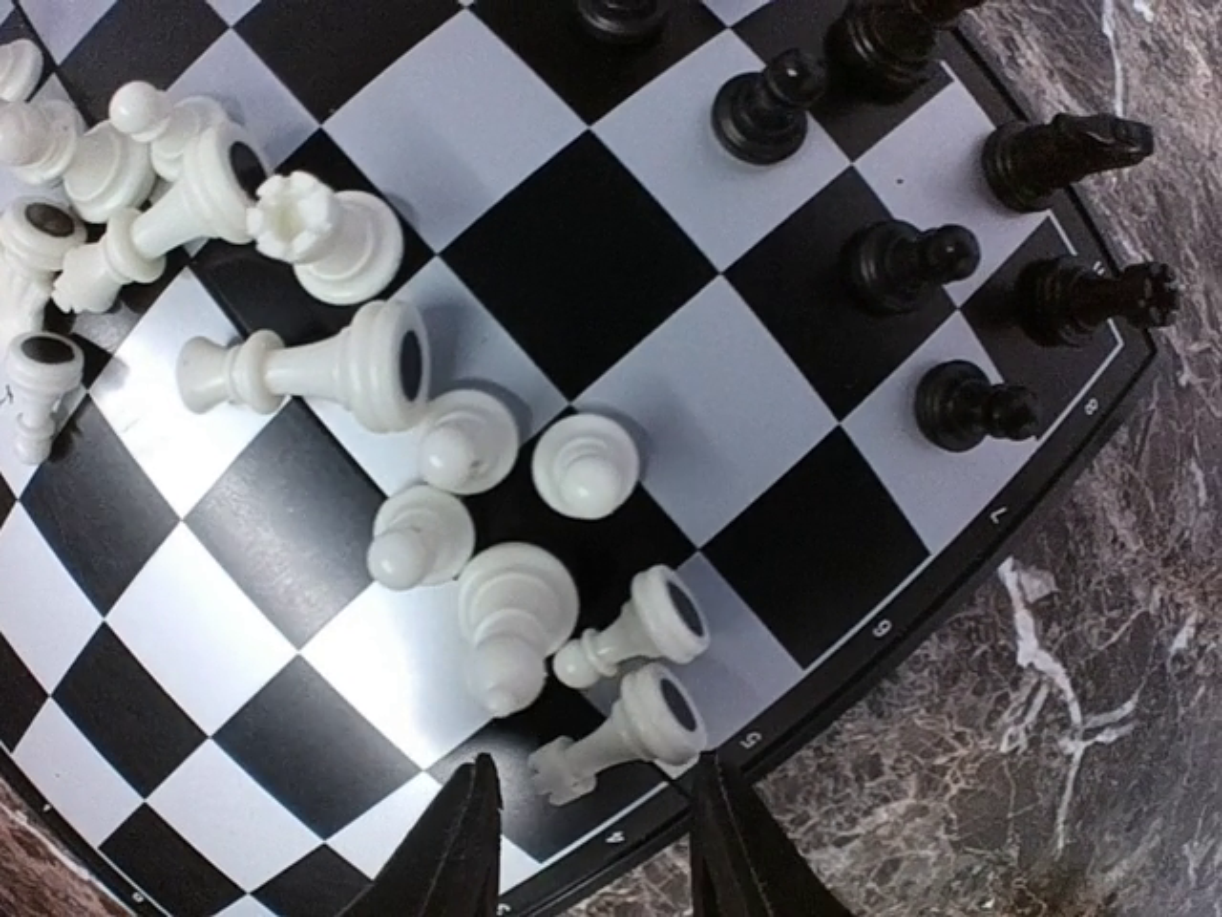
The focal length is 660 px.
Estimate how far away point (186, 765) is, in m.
0.11
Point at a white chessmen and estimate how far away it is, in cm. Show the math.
Location: (516, 591)
Opposite edges: (461, 629), (571, 629)
Size in pixels = 571 - 461 = 110 px
Physical size: about 1.7 cm
Depth = focal length * physical size / size in pixels = 660 * 1.7 / 110 = 10.2 cm
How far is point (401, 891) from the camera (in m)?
0.06
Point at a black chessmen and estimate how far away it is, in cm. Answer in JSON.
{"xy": [760, 109], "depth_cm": 8.5}
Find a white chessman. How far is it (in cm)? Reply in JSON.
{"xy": [655, 725], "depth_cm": 9.3}
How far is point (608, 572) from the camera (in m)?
0.10
